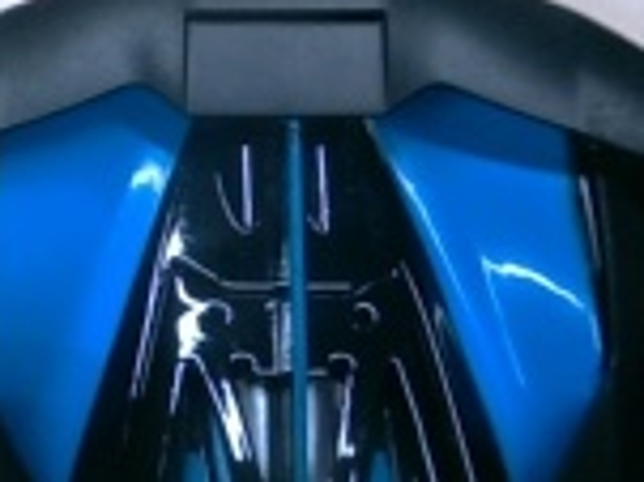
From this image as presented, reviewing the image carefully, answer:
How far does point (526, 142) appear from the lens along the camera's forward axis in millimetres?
75

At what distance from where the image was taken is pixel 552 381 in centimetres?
7.5

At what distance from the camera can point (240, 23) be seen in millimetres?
74

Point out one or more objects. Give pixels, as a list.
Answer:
- car [283, 339]

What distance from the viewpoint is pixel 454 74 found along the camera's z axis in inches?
2.87

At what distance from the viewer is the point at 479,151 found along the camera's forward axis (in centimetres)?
7.4

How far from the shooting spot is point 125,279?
0.072 m

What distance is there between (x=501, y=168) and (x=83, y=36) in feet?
0.113

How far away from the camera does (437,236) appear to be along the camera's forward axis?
0.073m

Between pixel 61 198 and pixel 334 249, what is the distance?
0.022 metres

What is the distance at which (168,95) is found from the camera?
2.88 inches

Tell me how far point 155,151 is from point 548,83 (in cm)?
3.0

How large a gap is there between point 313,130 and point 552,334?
2.4cm

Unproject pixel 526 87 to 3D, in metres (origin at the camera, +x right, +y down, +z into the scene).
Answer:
(0.015, -0.012, 0.073)

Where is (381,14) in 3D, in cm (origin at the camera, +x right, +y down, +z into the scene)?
(0.4, -1.8, 7.3)
